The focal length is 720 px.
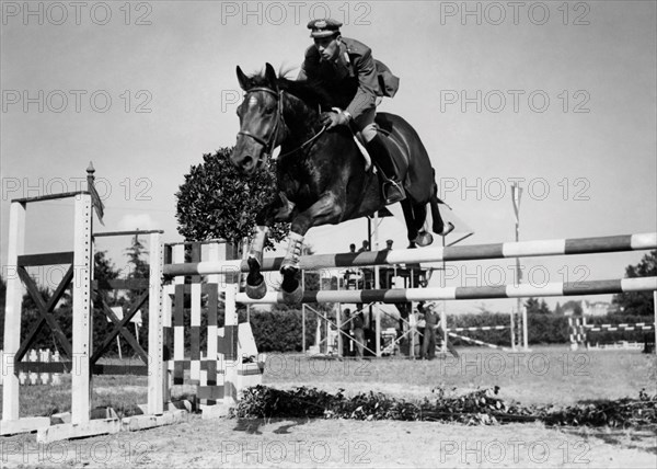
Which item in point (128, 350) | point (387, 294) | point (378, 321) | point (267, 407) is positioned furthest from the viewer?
point (128, 350)

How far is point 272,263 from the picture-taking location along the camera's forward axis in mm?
5621

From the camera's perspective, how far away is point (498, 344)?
31.0 m

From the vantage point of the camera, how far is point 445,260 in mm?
5148

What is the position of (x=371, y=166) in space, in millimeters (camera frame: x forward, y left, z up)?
(5699, -341, 539)

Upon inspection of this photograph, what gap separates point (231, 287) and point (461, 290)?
249cm

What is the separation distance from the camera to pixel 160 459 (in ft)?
15.5

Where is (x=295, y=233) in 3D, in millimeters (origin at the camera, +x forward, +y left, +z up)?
(4895, 226, 4)

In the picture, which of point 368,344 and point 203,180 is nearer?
point 203,180

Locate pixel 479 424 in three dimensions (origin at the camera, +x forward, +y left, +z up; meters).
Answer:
(5.79, -1.20, -1.52)

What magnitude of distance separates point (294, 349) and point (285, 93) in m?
22.2

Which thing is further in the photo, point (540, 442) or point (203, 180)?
point (203, 180)

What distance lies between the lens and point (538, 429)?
5.41 metres

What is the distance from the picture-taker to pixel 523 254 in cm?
483

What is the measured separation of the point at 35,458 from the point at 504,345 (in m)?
27.4

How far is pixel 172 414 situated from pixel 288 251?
266 cm

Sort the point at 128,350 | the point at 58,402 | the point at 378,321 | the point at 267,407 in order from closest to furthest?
the point at 267,407 → the point at 58,402 → the point at 378,321 → the point at 128,350

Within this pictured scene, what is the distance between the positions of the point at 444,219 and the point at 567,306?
161 ft

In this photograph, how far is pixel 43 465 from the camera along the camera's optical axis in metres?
4.57

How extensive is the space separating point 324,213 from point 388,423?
1.93 m

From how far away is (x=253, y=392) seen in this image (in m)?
6.84

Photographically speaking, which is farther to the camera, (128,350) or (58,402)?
(128,350)

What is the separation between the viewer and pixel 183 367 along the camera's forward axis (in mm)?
7035
